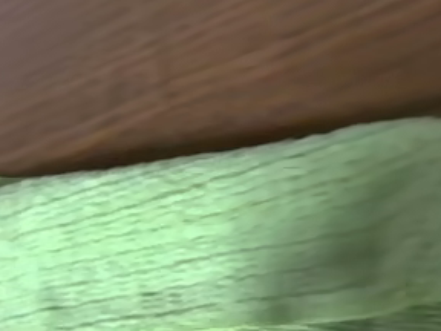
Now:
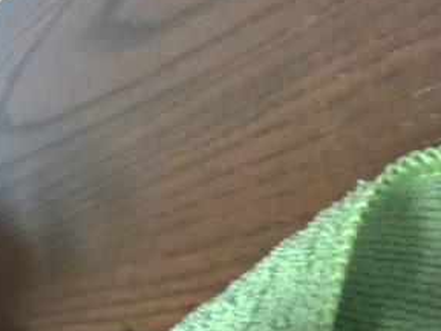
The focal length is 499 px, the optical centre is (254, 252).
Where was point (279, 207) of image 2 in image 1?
out of view
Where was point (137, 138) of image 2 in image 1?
out of view
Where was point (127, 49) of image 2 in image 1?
out of view
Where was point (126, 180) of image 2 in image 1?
out of view
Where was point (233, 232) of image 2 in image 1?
out of view
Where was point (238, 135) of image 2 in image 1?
out of view
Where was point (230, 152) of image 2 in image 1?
out of view
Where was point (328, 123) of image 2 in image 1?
out of view
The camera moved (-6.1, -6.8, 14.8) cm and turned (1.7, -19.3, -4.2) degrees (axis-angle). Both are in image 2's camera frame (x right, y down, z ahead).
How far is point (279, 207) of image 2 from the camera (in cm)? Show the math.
Match in image 1: out of view, so can't triangulate
Estimated depth ≈ 12.5 cm
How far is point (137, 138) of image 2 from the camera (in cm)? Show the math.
Match in image 1: out of view, so can't triangulate
Estimated depth ≈ 17.7 cm
